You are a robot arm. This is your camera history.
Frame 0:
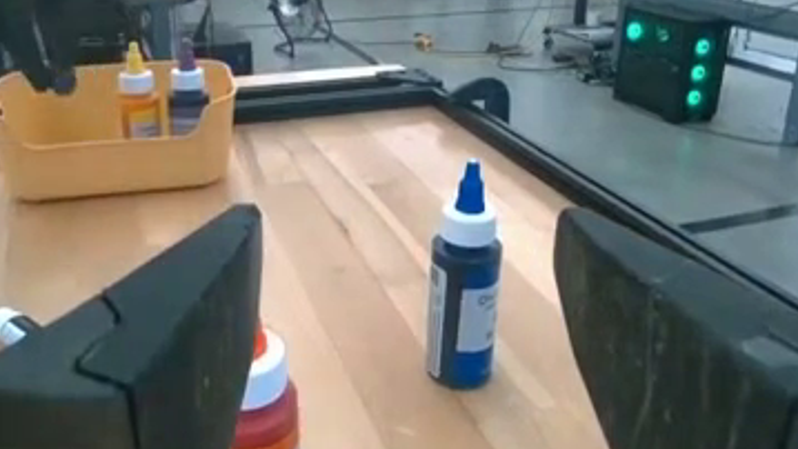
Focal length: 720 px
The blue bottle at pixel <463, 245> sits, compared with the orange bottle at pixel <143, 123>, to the right in the photo.
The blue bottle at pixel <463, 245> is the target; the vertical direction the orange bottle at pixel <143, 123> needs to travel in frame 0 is down.
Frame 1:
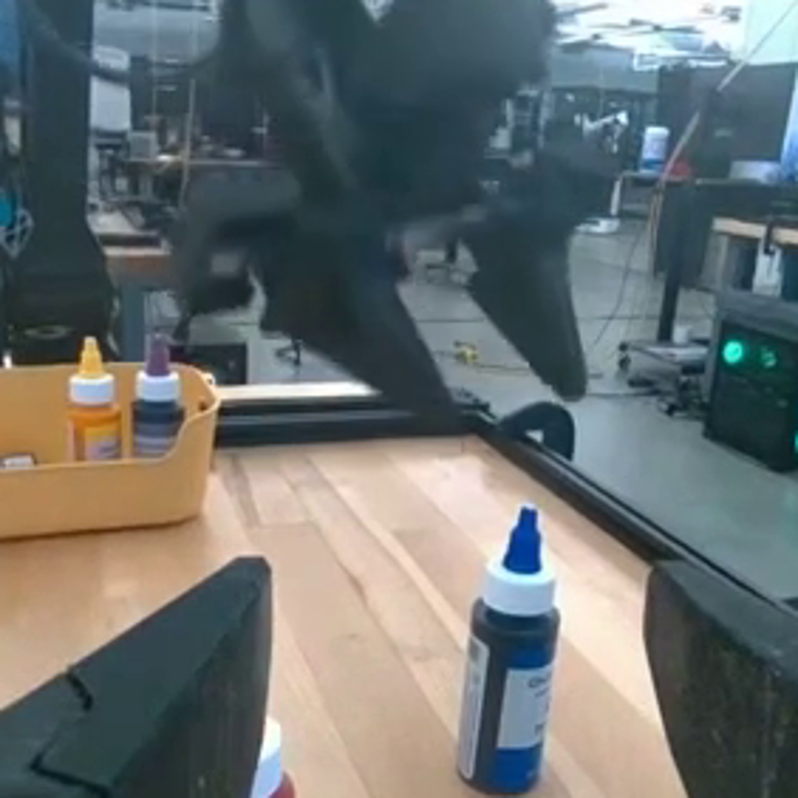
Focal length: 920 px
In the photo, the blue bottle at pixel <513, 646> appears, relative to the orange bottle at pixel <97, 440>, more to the right.
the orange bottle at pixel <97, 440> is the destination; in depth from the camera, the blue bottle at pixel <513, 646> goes farther
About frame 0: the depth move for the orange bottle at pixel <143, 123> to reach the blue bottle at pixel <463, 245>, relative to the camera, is closer
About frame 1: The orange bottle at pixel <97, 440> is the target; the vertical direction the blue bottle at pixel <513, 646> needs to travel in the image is up.
